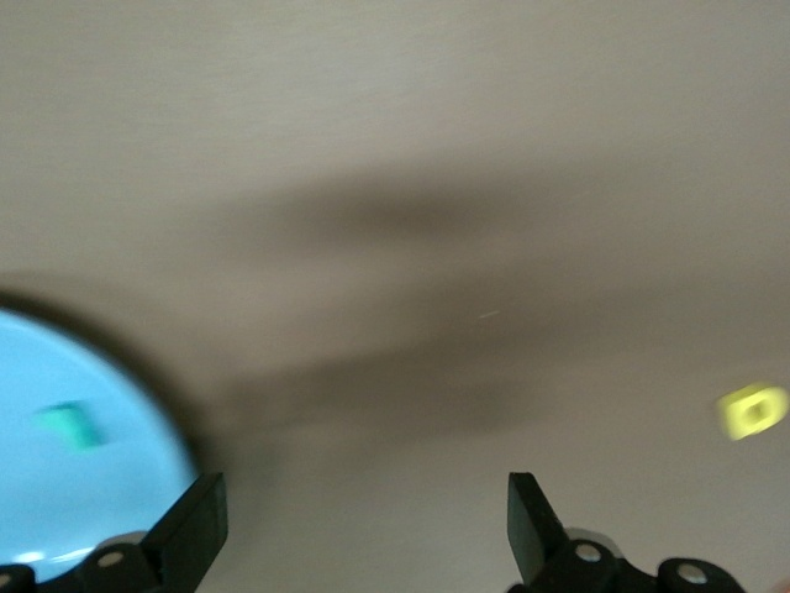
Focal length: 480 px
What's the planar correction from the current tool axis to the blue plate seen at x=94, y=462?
left: 13.8 centimetres and down: 2.2 centimetres
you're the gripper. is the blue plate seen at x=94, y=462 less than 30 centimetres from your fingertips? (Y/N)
Y
